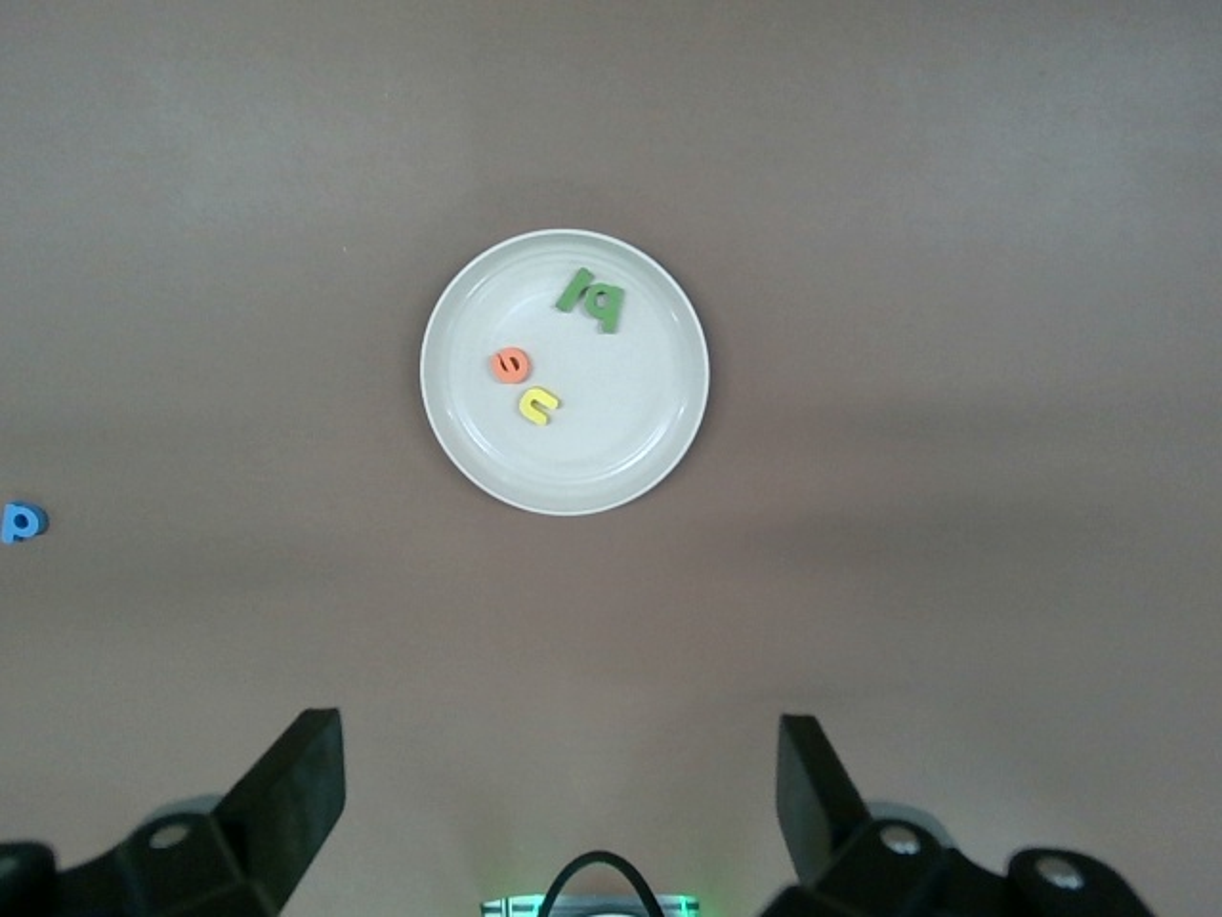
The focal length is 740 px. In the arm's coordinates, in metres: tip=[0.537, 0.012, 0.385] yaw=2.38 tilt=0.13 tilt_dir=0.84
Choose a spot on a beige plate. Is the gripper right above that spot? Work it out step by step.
Beige plate: at (631, 411)
Where the gripper would land: (592, 412)
Error right in the image ≈ 0.028 m
Error up in the image ≈ 0.000 m
Image right, in the arm's axes = (cos(yaw), sin(yaw)) = (cos(2.38), sin(2.38)) = (-0.724, 0.690)
Image up, in the arm's axes = (-sin(yaw), cos(yaw)) = (-0.690, -0.724)
Move = error right × image right + error up × image up = 0.028 × (-0.724, 0.690) + 0.000 × (-0.690, -0.724) = (-0.020, 0.019) m
Target = tip + move = (0.537, 0.012) + (-0.020, 0.019) = (0.517, 0.031) m
Length of the move = √((-0.020)² + 0.019²) = 0.028 m
Lined up (within 0.02 m)? 0.028 ≥ 0.02, so no
